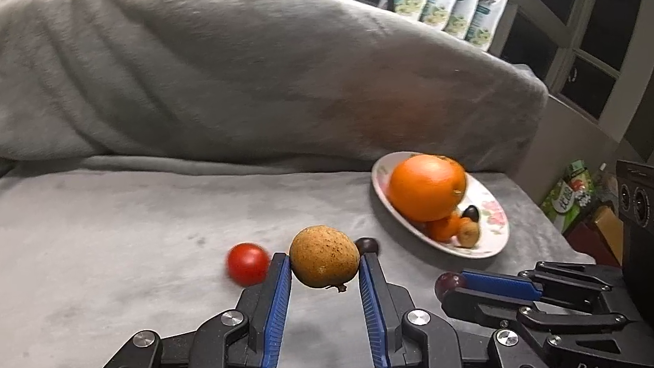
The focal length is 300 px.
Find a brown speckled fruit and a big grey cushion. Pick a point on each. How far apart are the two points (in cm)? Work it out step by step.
Brown speckled fruit: pixel (324, 257), depth ≈ 11.2 cm
Big grey cushion: pixel (158, 244), depth ≈ 21.3 cm
Offset across the image ≈ 13.9 cm
Depth offset = 21.3 - 11.2 = 10.1 cm
Straight-line distance = sqrt(offset across the image^2 + depth offset^2) = sqrt(13.9^2 + 10.1^2) = 17.2 cm
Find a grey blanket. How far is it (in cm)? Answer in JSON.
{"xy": [118, 59], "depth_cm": 19.6}
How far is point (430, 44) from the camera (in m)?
0.29
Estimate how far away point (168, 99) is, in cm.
23.9
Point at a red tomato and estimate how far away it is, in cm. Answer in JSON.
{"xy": [246, 260], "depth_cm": 20.2}
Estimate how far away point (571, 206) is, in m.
0.62
